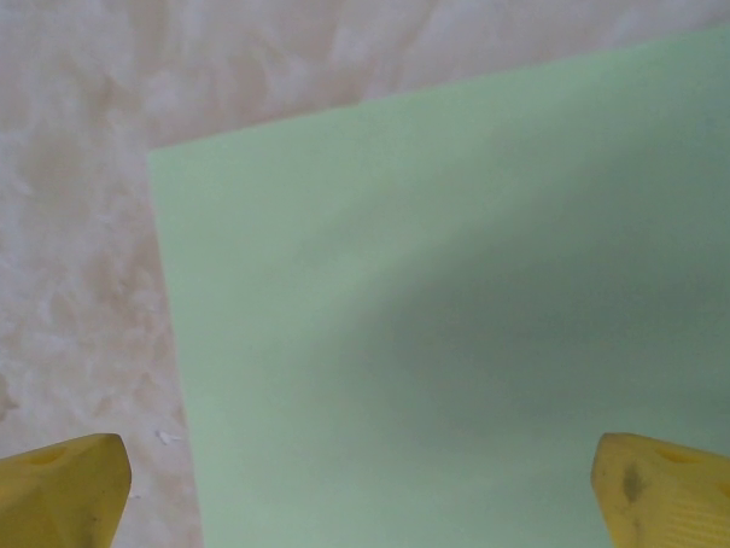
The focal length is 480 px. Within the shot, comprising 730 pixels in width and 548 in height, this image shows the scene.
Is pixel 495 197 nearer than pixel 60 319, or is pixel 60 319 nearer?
pixel 495 197

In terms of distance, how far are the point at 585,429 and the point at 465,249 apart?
58 millimetres

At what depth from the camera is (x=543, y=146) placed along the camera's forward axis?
12.0cm

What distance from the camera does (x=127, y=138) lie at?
0.646 feet

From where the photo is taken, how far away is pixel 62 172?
0.732ft

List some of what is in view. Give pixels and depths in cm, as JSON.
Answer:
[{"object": "paper", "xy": [455, 345], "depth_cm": 14.0}]

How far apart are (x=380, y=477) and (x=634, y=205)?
11.4 cm

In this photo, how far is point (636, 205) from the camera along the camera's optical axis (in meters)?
0.113

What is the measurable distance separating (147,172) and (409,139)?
117 millimetres

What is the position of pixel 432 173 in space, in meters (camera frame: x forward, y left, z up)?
(0.135, -0.019, 0.029)

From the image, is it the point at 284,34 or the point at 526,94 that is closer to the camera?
the point at 526,94

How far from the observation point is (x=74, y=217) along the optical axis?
224 mm

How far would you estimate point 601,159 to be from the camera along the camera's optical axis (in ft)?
0.376

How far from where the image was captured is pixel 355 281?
6.04 inches

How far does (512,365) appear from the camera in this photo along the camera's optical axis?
0.436 ft

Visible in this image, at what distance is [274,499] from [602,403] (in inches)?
5.10

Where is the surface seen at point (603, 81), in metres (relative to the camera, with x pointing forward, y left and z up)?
(0.112, -0.056, 0.045)

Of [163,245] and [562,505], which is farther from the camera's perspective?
[163,245]
